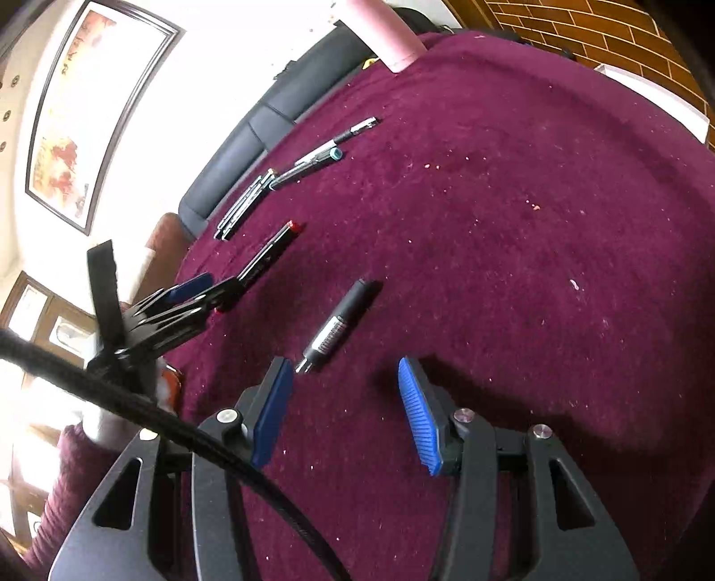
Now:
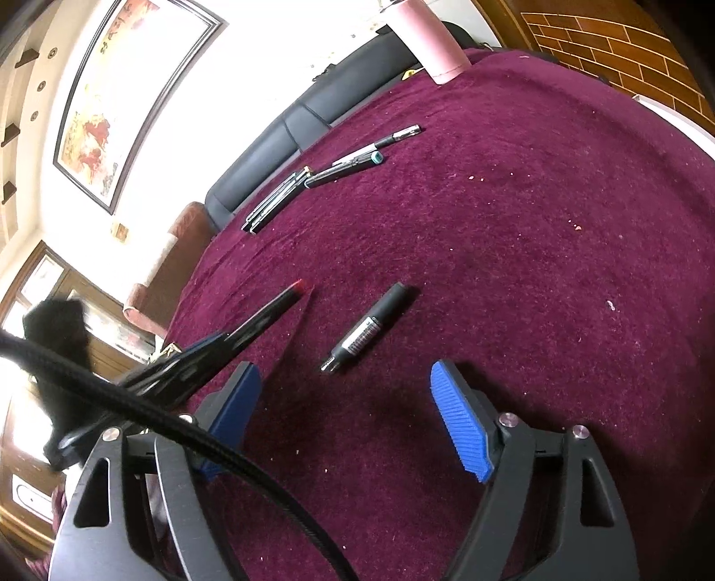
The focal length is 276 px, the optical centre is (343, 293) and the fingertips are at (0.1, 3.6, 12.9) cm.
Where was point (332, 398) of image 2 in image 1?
[309, 397]
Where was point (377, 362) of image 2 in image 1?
[347, 359]
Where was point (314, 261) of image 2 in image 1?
[283, 263]
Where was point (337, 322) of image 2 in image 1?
[307, 322]
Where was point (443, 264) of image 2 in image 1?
[403, 256]
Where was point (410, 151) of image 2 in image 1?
[369, 143]
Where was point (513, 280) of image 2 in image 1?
[473, 266]
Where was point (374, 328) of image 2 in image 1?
[340, 327]
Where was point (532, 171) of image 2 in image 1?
[488, 154]
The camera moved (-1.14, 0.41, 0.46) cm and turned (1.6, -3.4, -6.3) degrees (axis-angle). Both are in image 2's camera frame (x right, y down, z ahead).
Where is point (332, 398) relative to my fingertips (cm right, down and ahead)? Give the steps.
Same point in image 1: (309, 397)
Lens distortion: too large to triangulate
Depth by eye ≈ 15.6 cm
Right of the camera ≈ -0.7 cm
Down from the camera ≈ 6.3 cm
From the fingertips = (right, down, depth) − fingertips = (-0.7, 6.3, 15.6) − (0.1, 3.6, 12.9) = (-0.8, 2.7, 2.7) cm
Between the fingers? no
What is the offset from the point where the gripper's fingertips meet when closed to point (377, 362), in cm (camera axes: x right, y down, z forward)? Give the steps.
Same point in image 1: (347, 359)
Lens distortion: small
Corrected for the turn = (347, 359) rotated by (-1.6, 3.4, 6.3) degrees = (356, 368)
Shift in x = 356 − 377 = -21 px
Pixels from centre = 356 − 343 = 13 px
Depth = (focal length × move right − pixels from centre × move ahead) ÷ shift = (276 × (-1.14) − 13 × 0.46) ÷ (-21) = (-314.64 − 5.98) ÷ (-21) = -320.62 ÷ (-21) = 15.3 cm
Right of the camera = (x − centre x) × depth ÷ focal length = (377 − 343) × 15.3 ÷ 276 = 1.9 cm
Down from the camera = (y − centre y) × depth ÷ focal length = (362 − 293) × 15.3 ÷ 276 = 3.8 cm
From the fingertips = (right, down, depth) − fingertips = (1.9, 3.8, 15.3) − (0.1, 3.6, 12.9) = (1.8, 0.2, 2.4) cm
Between the fingers? no
